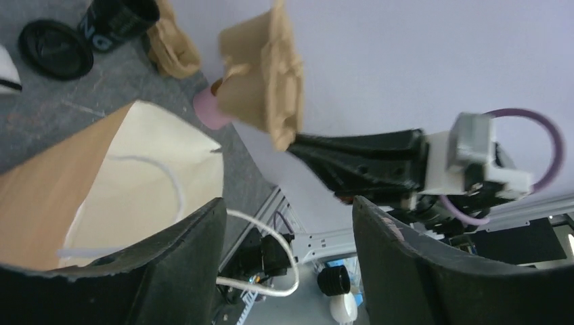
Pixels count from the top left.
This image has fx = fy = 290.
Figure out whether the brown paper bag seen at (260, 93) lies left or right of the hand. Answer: Left
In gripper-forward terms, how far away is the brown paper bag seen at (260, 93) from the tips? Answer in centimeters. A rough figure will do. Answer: 7 centimeters
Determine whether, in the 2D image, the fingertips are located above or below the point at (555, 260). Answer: Above
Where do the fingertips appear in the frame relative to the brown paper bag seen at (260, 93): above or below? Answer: Below
